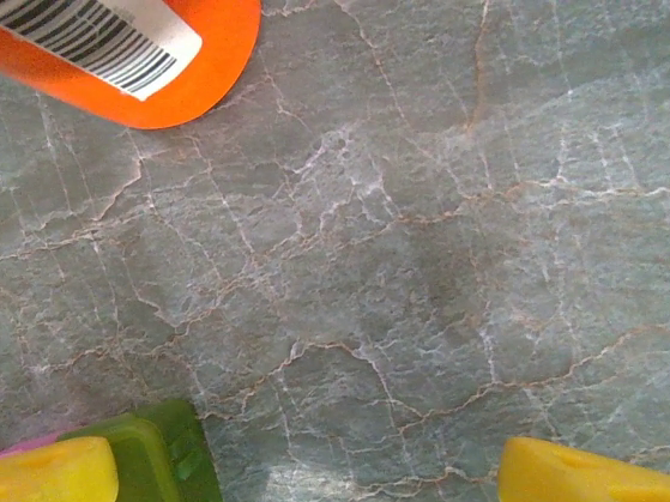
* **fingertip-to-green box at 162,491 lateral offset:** Left: 3 centimeters.
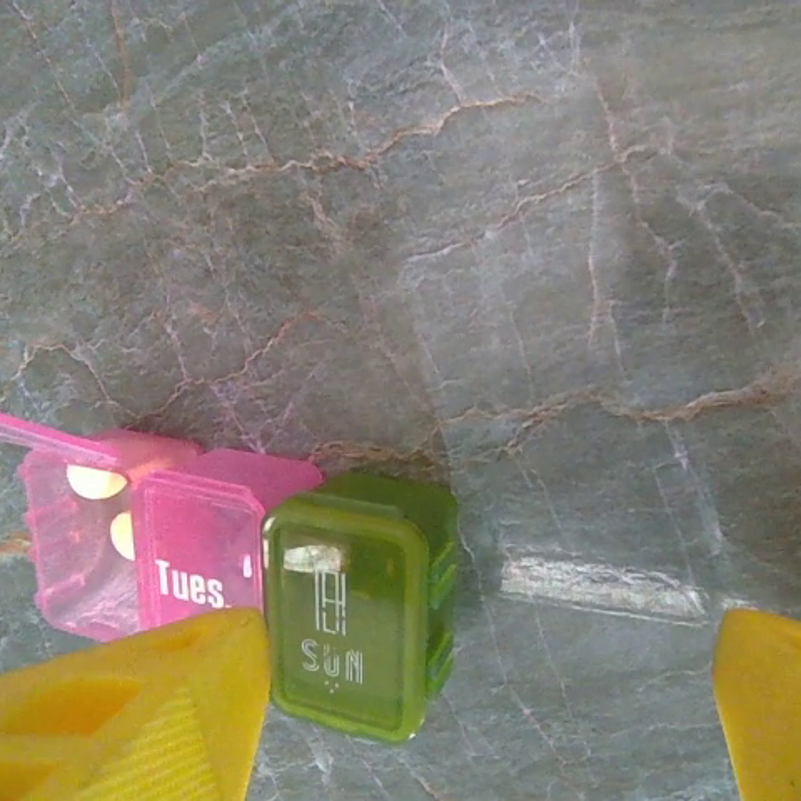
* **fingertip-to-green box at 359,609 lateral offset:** Left: 2 centimeters.
